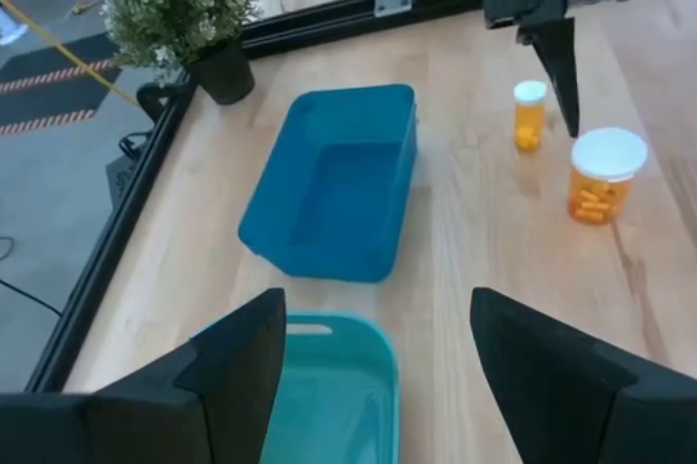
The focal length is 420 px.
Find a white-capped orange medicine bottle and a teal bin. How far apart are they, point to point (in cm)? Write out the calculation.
White-capped orange medicine bottle: at (529, 90), depth ≈ 34.6 cm
Teal bin: at (334, 418), depth ≈ 30.4 cm
Offset in the image plane ≈ 30.1 cm
Depth offset = 34.6 − 30.4 = 4.2 cm
Distance = √(offset in the image plane² + depth offset²) = √(30.1² + 4.2²) = 30.4 cm
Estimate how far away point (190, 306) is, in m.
0.40
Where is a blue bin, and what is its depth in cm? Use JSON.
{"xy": [320, 226], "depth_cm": 41.0}
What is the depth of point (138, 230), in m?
0.49
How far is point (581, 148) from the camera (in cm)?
29.5
